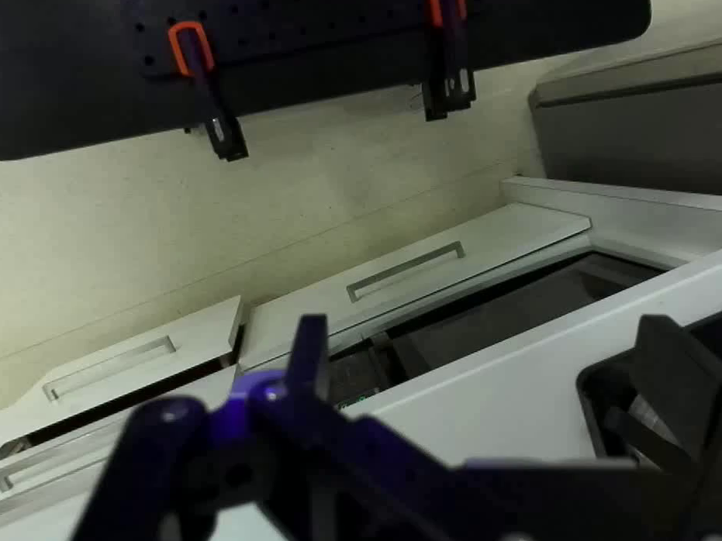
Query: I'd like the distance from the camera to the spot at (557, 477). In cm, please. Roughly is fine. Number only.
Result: 9
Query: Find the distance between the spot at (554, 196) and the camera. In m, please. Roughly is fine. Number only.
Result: 1.11
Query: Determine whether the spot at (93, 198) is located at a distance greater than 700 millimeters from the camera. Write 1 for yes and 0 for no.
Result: 1
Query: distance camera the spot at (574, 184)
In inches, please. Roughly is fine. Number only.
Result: 42
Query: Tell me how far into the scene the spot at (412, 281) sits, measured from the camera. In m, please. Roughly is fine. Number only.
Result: 1.04
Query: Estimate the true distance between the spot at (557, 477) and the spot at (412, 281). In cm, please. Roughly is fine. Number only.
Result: 95
